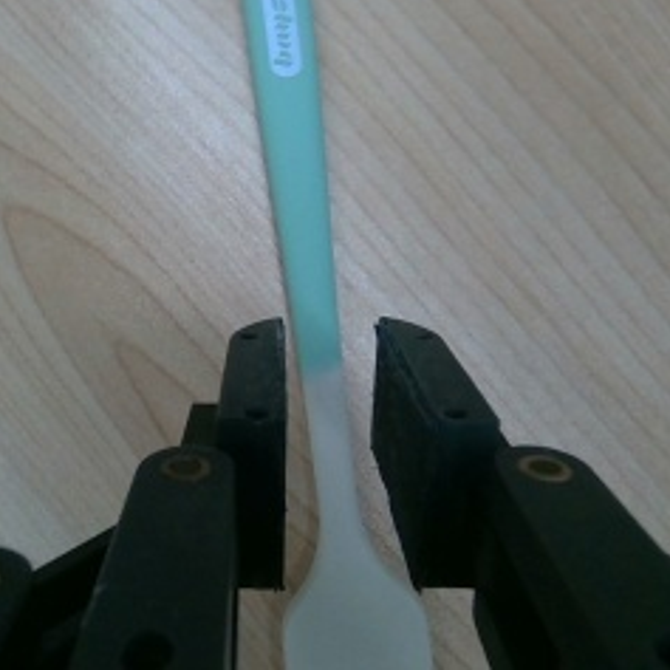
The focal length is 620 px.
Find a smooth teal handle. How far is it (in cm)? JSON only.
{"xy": [312, 255], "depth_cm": 13.6}
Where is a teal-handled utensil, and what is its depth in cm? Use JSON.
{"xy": [357, 626], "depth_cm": 13.4}
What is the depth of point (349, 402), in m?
0.13
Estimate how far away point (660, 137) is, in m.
0.15
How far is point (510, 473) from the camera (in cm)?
6.9
